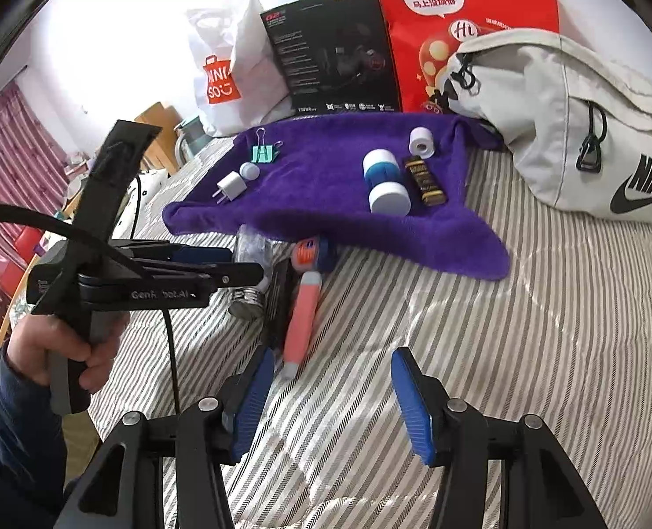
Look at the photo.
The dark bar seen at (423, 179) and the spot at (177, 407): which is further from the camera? The dark bar seen at (423, 179).
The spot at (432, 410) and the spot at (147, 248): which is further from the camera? The spot at (147, 248).
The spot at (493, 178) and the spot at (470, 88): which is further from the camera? The spot at (493, 178).
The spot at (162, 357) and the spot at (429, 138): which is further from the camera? The spot at (429, 138).
